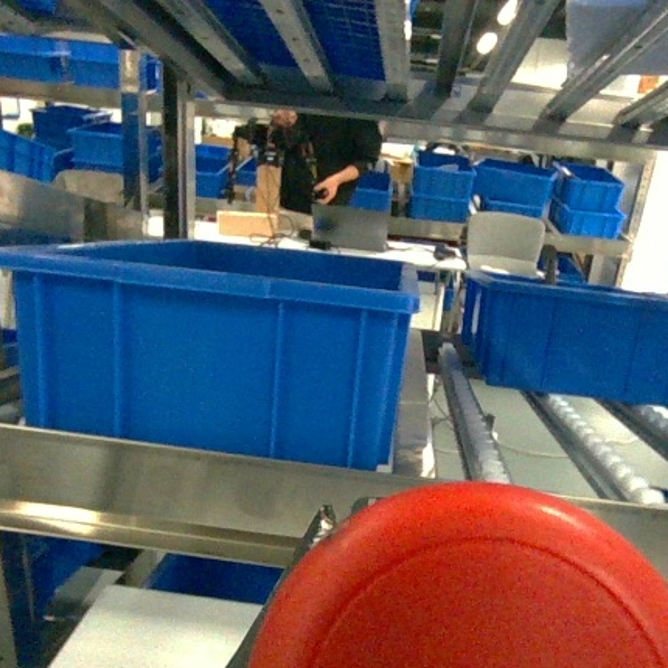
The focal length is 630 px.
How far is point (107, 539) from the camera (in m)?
0.537
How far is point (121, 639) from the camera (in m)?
0.546
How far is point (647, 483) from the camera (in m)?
0.640
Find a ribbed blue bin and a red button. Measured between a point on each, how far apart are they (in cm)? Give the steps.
Ribbed blue bin: at (226, 348), depth: about 50.7 cm
Red button: at (480, 614), depth: about 6.5 cm
Difference in the image plane: about 14.1 cm
Depth difference = 50.7 - 6.5 = 44.2 cm
Total distance = sqrt(difference in the image plane^2 + depth difference^2) = sqrt(14.1^2 + 44.2^2) = 46.4 cm
